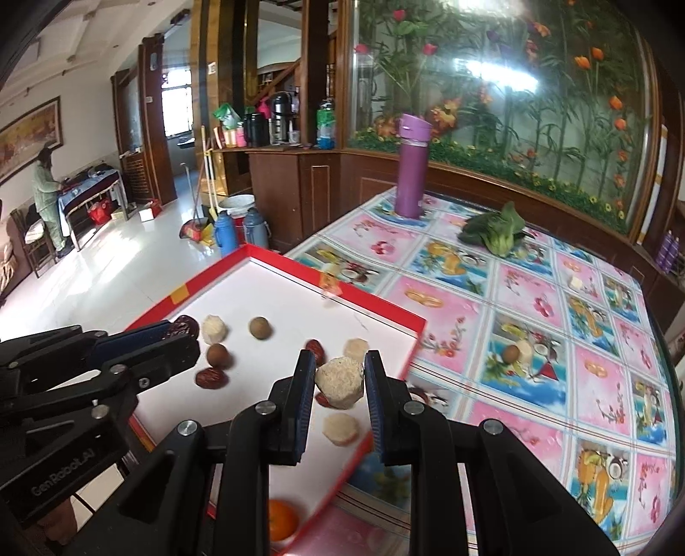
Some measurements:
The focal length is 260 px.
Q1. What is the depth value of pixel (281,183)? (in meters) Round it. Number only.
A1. 1.50

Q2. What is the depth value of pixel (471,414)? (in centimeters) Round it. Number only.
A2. 21

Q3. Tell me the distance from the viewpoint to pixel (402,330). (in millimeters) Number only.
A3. 285

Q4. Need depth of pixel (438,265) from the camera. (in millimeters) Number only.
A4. 399

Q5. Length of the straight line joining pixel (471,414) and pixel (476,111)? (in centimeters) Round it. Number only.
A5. 136

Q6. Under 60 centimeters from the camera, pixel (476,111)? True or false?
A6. false

